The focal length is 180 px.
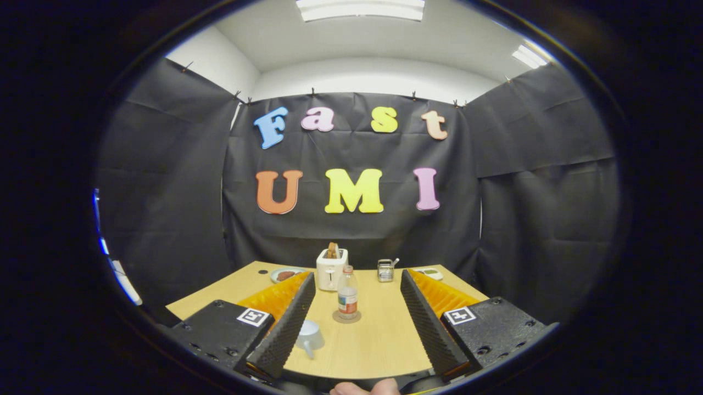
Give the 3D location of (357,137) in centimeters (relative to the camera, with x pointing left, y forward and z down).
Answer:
(-0.8, 113.6, -51.0)

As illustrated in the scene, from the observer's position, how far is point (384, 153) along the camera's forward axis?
1124 mm

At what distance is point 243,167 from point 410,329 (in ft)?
4.694

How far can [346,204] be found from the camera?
108.5cm

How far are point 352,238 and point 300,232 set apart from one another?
32.2 cm

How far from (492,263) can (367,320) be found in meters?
0.948

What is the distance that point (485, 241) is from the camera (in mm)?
959

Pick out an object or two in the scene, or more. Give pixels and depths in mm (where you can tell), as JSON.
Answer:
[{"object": "light wooden table", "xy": [379, 340]}, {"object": "white room wall", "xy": [373, 77], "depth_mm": 1219}]

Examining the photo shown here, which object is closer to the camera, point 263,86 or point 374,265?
point 374,265

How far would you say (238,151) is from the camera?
110.3 centimetres

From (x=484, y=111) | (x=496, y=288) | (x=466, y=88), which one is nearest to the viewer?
(x=496, y=288)

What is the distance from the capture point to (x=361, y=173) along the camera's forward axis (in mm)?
1109

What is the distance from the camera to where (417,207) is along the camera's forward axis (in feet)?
3.455

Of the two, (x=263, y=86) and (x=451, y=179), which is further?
(x=263, y=86)

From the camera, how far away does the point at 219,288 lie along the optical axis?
536 millimetres

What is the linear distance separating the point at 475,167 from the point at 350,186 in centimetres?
90.3

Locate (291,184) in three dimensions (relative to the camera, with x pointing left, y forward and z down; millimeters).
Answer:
(421, 1117, -146)

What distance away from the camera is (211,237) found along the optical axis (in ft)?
2.950
